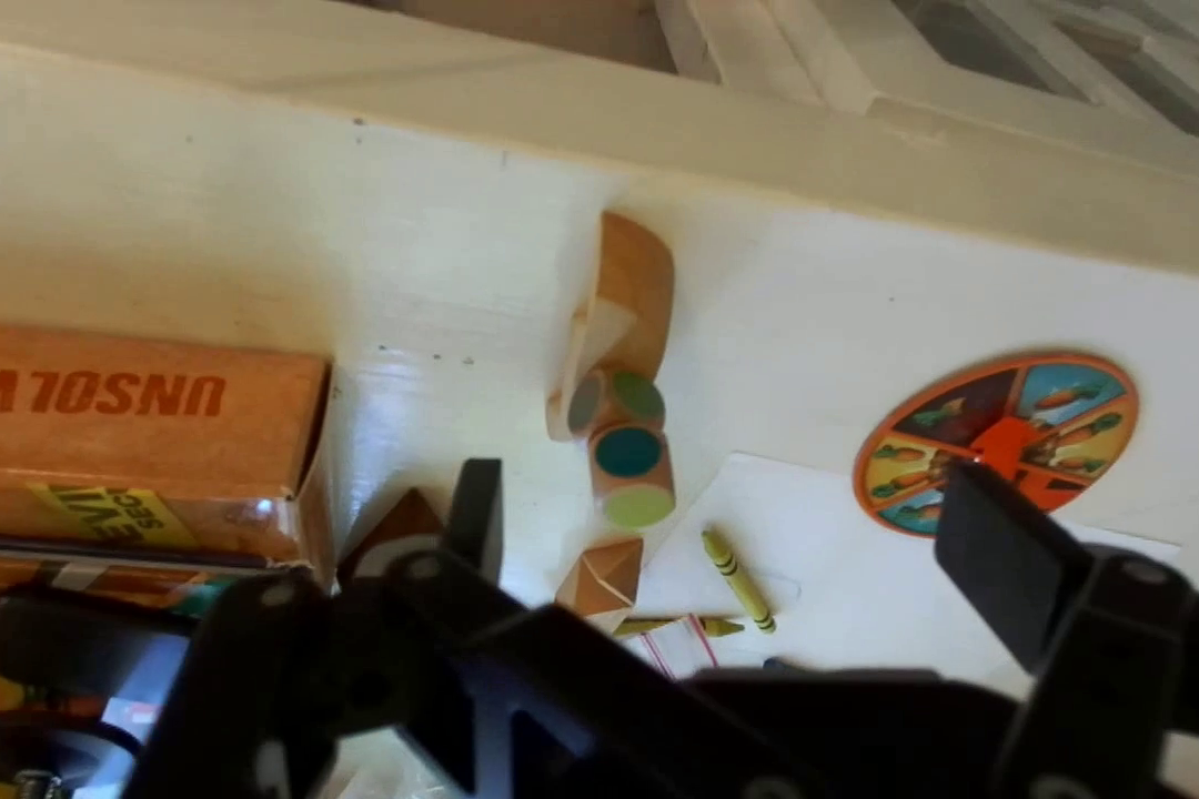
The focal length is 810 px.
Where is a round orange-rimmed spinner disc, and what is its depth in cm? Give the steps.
Location: (1091, 388)
Edges: (853, 471), (1139, 409)
Span in pixels = sqrt((1139 - 853)**2 + (471 - 409)**2) = 293 px
Real span ~ 9.3 cm
Depth = focal length * real span / span in pixels = 810 * 9.3 / 293 = 25.7 cm
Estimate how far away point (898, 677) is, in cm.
9.7
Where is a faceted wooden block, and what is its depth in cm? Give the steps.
Location: (603, 579)
Edges: (577, 558), (636, 591)
Span in pixels = sqrt((636 - 577)**2 + (591 - 558)**2) = 68 px
Real span ~ 2.6 cm
Depth = focal length * real span / span in pixels = 810 * 2.6 / 68 = 31.0 cm
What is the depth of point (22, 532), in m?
0.205
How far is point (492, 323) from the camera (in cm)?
23.1
